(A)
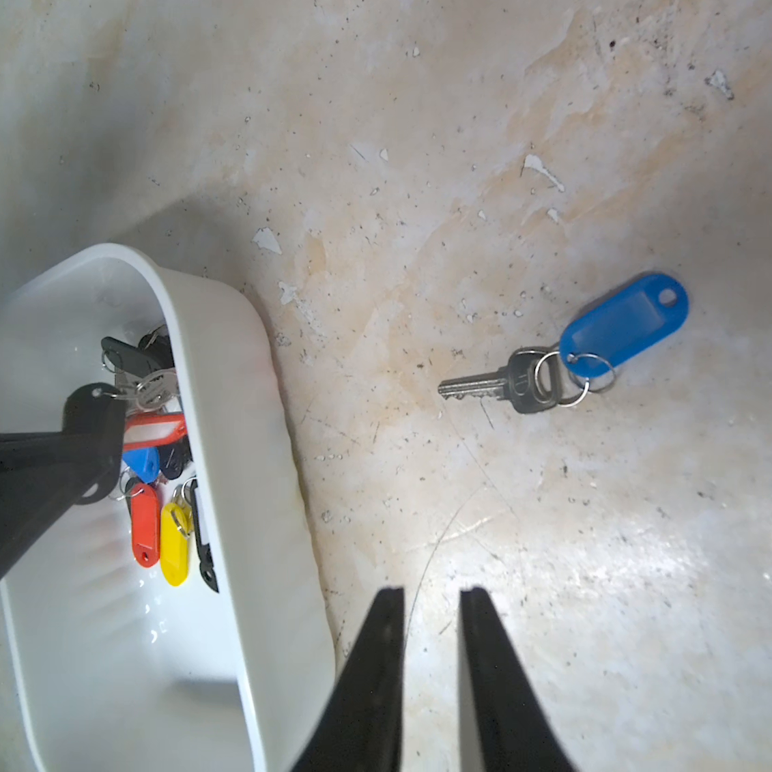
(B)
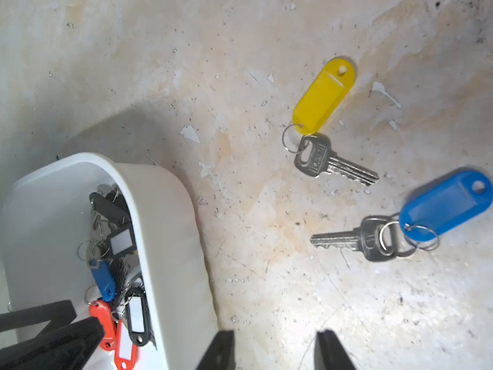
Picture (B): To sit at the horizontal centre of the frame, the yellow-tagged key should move left.
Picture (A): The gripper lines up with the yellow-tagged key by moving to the left.
